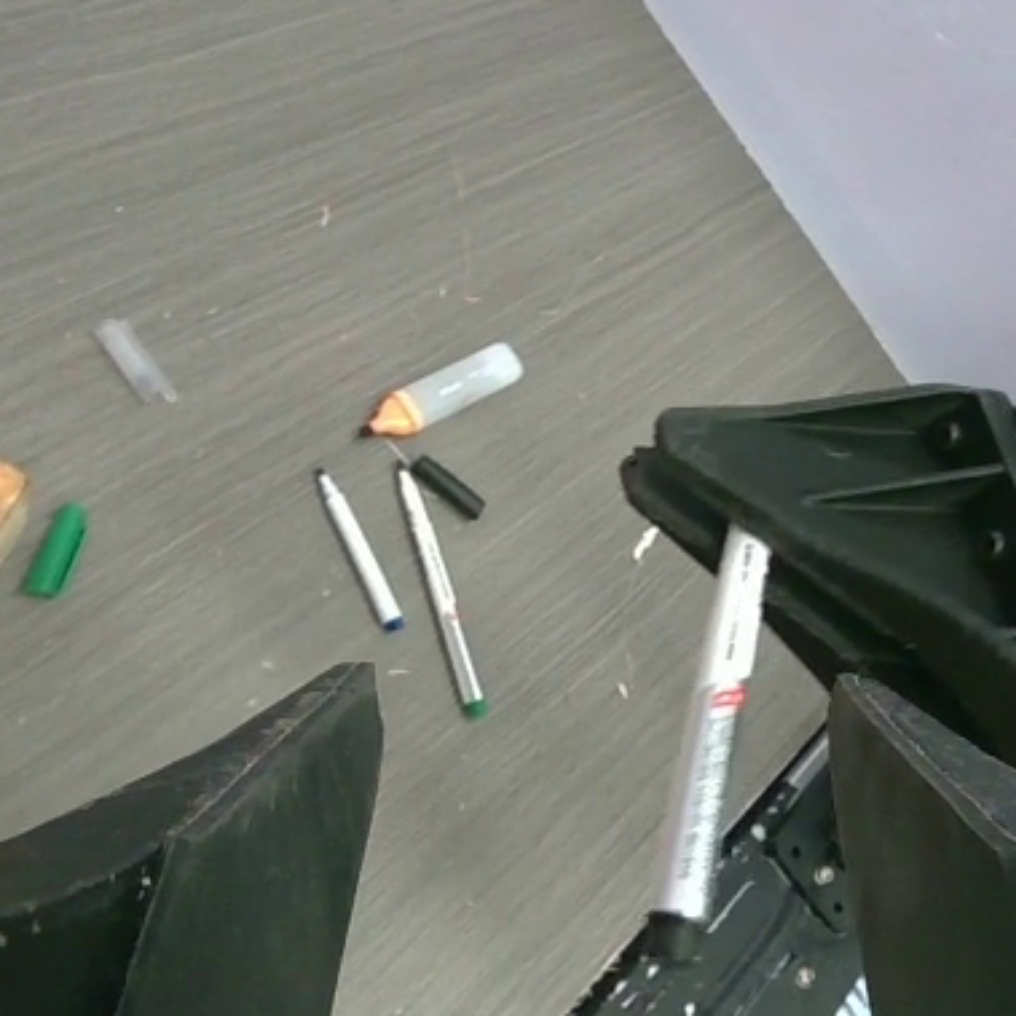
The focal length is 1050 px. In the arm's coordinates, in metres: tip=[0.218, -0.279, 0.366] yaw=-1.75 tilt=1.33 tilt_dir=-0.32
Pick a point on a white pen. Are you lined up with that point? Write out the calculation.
White pen: at (339, 510)
Spot straight below the gripper: (184, 900)
Error right in the image ≈ 0.039 m
Error up in the image ≈ 0.182 m
Image right, in the arm's axes = (cos(yaw), sin(yaw)) = (cos(-1.75), sin(-1.75)) = (-0.178, -0.984)
Image up, in the arm's axes = (-sin(yaw), cos(yaw)) = (0.984, -0.178)
Move = error right × image right + error up × image up = 0.039 × (-0.178, -0.984) + 0.182 × (0.984, -0.178) = (0.172, -0.071) m
New position = tip + move = (0.218, -0.279) + (0.172, -0.071) = (0.390, -0.350) m
Length of the move = √(0.172² + (-0.071)²) = 0.186 m
Lined up (within 0.02 m)? 0.186 ≥ 0.02, so no
